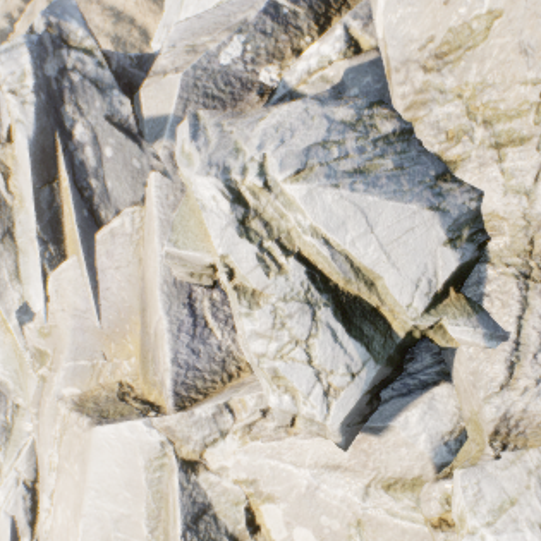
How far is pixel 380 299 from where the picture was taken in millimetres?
8948

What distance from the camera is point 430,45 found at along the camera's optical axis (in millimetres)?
9422

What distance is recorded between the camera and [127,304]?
1264cm

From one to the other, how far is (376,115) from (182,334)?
5713mm

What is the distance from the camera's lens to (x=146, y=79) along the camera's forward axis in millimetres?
12881

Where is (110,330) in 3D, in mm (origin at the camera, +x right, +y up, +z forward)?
(-3465, -1414, 12839)

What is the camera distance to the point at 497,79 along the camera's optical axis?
8.49 m

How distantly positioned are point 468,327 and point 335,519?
4400 mm

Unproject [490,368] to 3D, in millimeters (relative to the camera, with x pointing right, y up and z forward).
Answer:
(3418, -1521, 8010)

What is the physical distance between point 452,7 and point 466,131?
209 cm

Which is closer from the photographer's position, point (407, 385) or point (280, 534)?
point (407, 385)

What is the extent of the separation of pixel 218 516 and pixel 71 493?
3.95m

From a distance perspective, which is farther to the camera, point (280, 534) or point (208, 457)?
point (208, 457)

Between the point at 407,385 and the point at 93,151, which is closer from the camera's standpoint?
the point at 407,385

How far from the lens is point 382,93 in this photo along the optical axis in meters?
10.2

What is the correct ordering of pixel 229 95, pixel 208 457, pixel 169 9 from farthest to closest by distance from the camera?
1. pixel 169 9
2. pixel 229 95
3. pixel 208 457

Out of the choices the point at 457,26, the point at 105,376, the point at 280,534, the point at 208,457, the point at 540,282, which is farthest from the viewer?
the point at 105,376

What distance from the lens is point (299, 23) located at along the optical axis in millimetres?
11516

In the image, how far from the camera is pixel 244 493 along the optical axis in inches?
416

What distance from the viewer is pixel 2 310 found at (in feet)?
49.2

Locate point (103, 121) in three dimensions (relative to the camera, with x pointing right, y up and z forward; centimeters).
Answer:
(-345, 312, 1289)

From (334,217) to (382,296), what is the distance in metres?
1.51

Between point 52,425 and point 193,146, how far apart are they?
24.4 feet
